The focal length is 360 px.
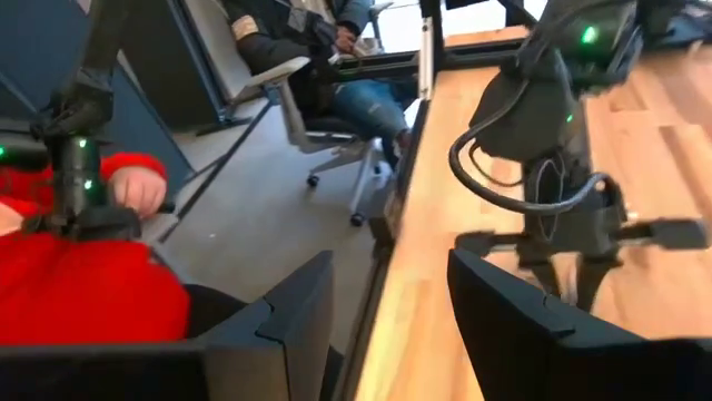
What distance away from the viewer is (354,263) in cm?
146.8

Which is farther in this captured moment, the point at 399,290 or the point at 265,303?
the point at 399,290

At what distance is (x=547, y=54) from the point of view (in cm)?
25.0

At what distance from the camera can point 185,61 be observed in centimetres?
235.1

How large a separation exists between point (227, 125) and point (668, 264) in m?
2.71

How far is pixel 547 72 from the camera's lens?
0.24 metres

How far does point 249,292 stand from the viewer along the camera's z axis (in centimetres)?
147.4

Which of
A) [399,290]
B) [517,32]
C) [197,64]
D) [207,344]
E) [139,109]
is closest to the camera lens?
[207,344]

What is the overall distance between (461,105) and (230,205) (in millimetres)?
1585

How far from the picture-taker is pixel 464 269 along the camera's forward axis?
9.0 cm

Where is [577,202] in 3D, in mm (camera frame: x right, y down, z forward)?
(150, 2, 249)

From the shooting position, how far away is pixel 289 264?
1.54m

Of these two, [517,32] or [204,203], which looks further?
[204,203]

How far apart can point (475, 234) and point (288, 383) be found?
0.30m

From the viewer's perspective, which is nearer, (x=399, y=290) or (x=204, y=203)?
(x=399, y=290)

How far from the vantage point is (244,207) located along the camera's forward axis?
1886 millimetres

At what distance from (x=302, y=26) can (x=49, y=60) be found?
4.409 ft

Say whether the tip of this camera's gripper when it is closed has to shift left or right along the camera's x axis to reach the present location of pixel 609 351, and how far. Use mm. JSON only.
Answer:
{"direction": "right", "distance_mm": 21}

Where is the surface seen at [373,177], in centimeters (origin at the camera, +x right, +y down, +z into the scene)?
(5.0, -11.0, 181.5)

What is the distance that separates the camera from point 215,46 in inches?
100.76

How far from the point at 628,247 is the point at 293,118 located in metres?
1.29

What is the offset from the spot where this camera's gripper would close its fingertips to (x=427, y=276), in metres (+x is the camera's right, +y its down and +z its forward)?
(0.060, 0.065, 0.282)

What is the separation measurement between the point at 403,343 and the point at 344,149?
50.96 inches

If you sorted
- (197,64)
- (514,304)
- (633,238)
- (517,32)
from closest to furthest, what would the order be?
(514,304) → (633,238) → (517,32) → (197,64)

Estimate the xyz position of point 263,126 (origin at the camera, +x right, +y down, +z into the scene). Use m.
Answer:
(-0.696, -0.508, 2.500)

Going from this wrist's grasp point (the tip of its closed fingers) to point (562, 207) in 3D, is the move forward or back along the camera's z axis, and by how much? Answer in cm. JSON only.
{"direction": "forward", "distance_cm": 13.6}

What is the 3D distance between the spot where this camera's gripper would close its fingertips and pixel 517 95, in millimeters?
192
